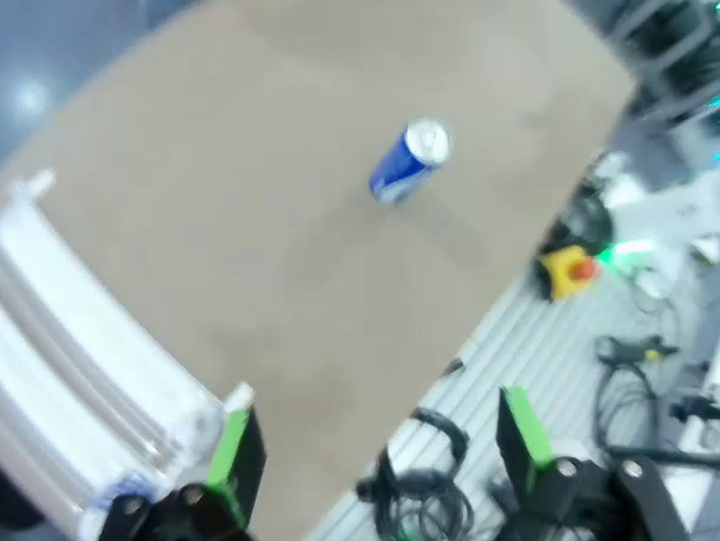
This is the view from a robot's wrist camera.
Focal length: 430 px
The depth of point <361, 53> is 563 millimetres.
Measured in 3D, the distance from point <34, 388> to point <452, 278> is 524 millimetres.
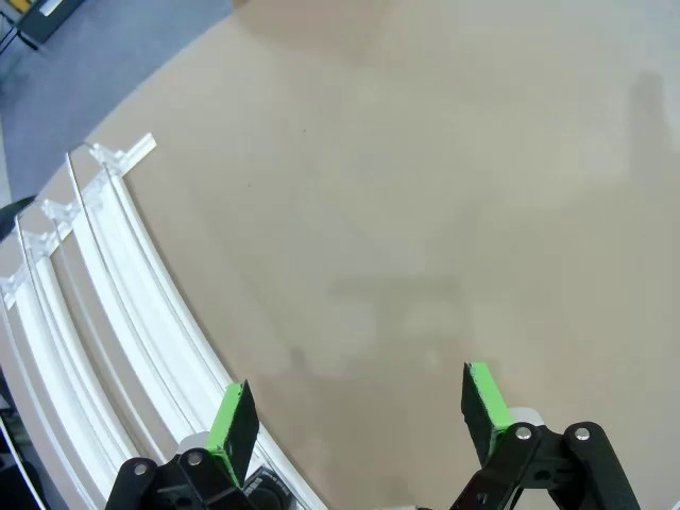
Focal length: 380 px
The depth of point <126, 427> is 255 millimetres.
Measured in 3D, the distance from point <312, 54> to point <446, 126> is 123 millimetres.
